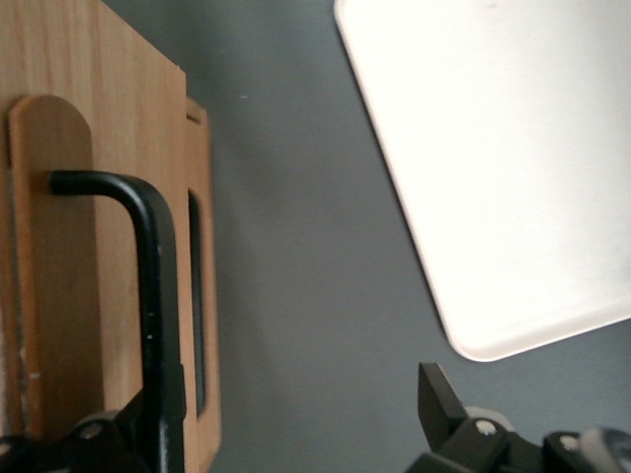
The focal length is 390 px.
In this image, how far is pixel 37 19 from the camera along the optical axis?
12.0cm

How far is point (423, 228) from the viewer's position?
0.37 meters

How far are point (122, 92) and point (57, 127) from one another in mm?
51

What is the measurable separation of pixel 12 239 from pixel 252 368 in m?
0.32

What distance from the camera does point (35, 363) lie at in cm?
10.9

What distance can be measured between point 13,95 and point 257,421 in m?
0.37

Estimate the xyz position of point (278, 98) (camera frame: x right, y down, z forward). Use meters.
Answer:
(-0.035, -0.130, 0.369)

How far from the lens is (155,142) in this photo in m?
0.19

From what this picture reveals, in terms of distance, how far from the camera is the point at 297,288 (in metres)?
0.39

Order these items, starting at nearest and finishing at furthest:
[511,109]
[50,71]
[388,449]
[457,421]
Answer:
[457,421], [50,71], [511,109], [388,449]

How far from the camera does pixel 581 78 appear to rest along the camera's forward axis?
343mm

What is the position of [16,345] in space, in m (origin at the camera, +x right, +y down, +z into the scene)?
(-0.081, 0.030, 0.107)

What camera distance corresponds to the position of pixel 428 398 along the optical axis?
12.0 centimetres

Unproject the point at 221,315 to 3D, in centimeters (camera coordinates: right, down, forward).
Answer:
(-9.4, 8.0, 39.4)

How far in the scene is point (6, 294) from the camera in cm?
10.5

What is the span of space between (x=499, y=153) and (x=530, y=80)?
69mm

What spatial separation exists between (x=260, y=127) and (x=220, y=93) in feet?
0.17

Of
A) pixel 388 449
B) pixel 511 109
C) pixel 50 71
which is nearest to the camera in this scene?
pixel 50 71

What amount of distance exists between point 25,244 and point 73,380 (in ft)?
0.15

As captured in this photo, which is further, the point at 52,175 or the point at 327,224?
the point at 327,224

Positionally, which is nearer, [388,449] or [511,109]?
[511,109]

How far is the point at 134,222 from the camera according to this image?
11.4 centimetres
